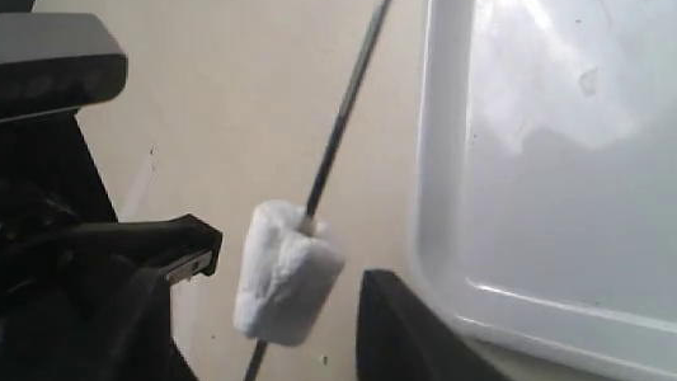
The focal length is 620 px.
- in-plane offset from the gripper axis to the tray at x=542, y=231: Right 10.0 centimetres, then down 3.5 centimetres.
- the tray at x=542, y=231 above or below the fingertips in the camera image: Above.
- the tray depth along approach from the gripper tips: 9.9 centimetres.
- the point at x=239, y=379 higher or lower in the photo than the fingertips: Lower.
